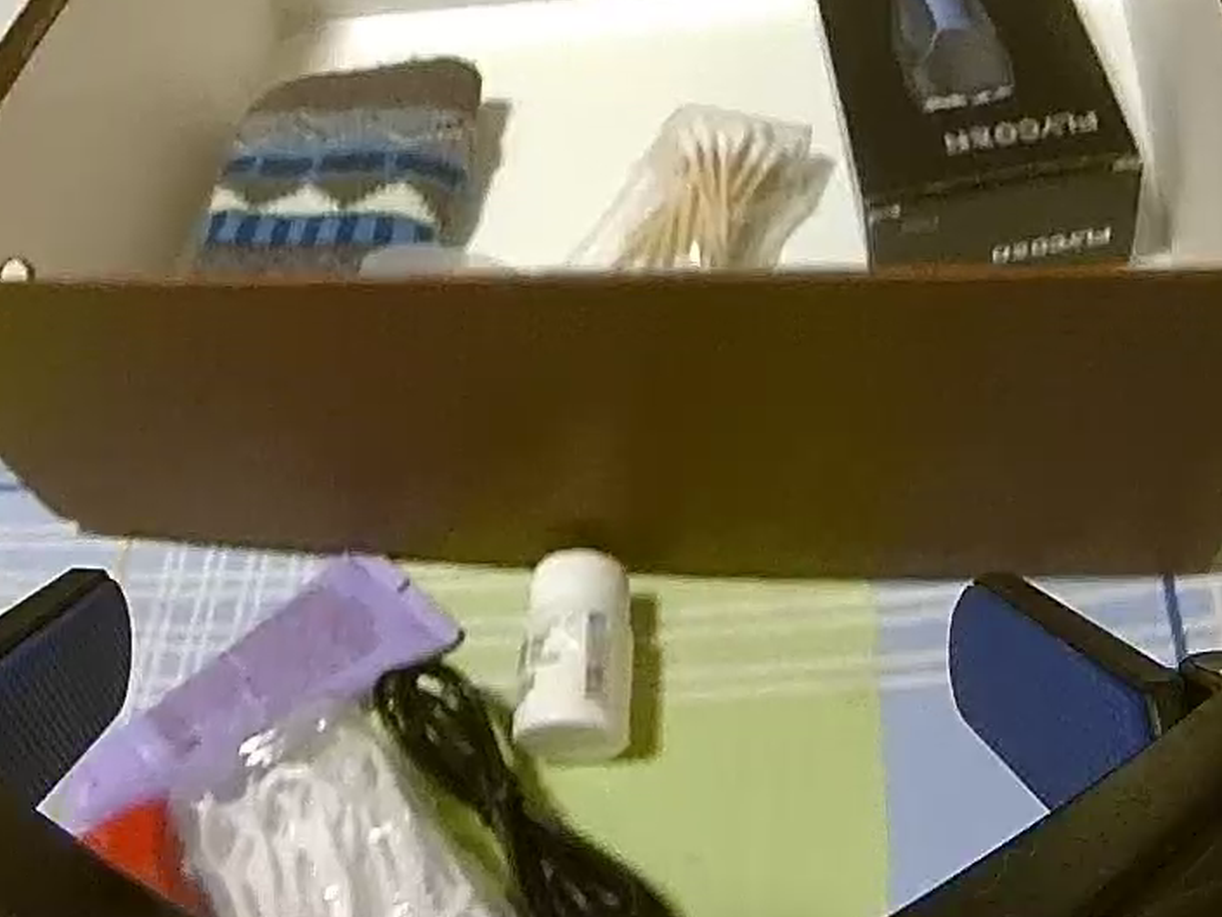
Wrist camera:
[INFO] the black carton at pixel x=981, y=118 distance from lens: 34cm.
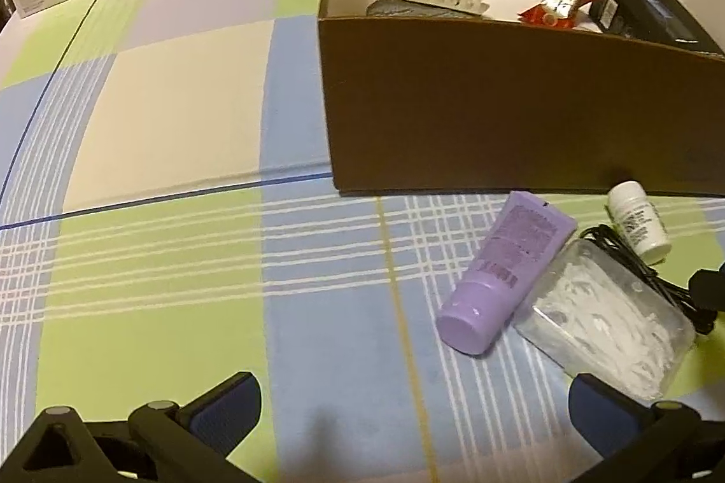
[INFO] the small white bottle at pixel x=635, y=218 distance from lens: 25cm.
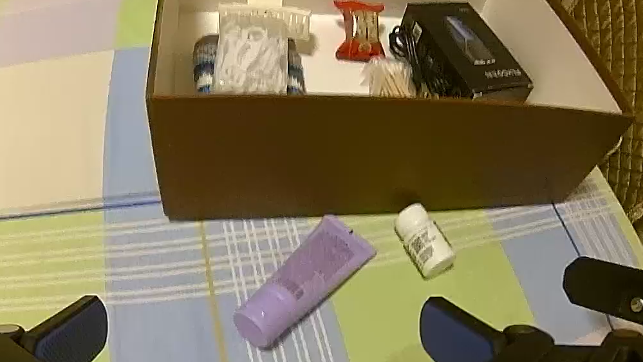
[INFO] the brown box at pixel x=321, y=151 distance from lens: 28cm.
